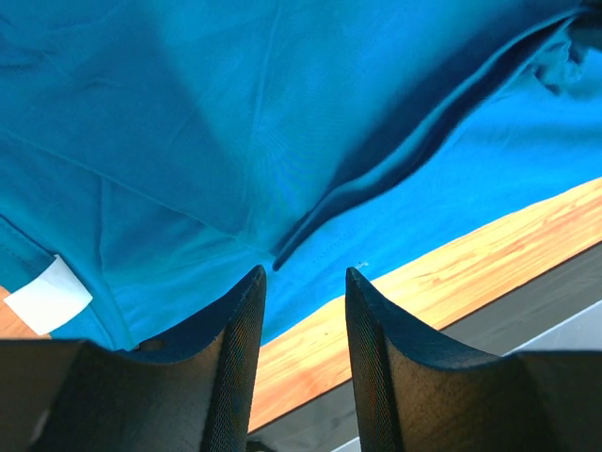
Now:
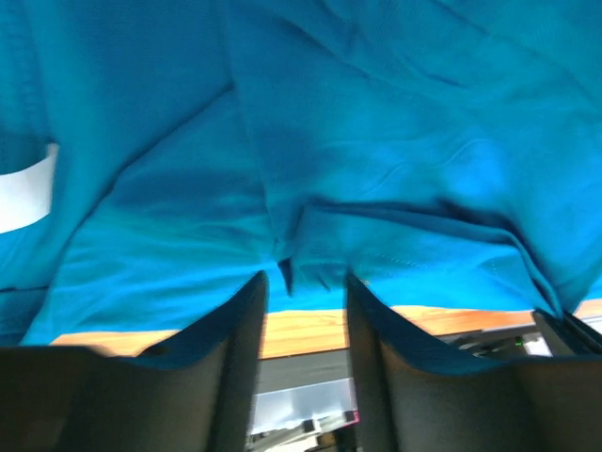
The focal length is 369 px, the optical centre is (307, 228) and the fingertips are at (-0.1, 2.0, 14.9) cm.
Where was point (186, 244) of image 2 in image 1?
[190, 273]
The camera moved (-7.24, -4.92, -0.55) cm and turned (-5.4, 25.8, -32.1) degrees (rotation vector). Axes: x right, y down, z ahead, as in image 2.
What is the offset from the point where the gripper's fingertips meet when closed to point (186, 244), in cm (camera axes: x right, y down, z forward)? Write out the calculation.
In image 1: (190, 273)
Lens distortion: small
Corrected for the turn = (190, 273) rotated by (5.4, -25.8, 32.1) degrees = (-30, 101)
Shift in x = -30 - 186 = -216 px
Pixels from centre = -30 - 307 = -337 px
Depth = (focal length * move right - pixels from centre * move ahead) / shift = (369 * (-7.24) - (-337) * (-0.55)) / (-216) = (-2671.56 - 185.35) / (-216) = -2856.91 / (-216) = 13.2 cm
Right of the camera = (x - centre x) * depth / focal length = (186 - 307) * 13.2 / 369 = -4.3 cm
Down from the camera = (y - centre y) * depth / focal length = (244 - 228) * 13.2 / 369 = 0.6 cm
From the fingertips = (right, down, depth) - fingertips = (-4.3, 0.6, 13.2) - (-0.1, 2.0, 14.9) = (-4.2, -1.4, -1.7) cm
Would closing now pinch that exact spot? no
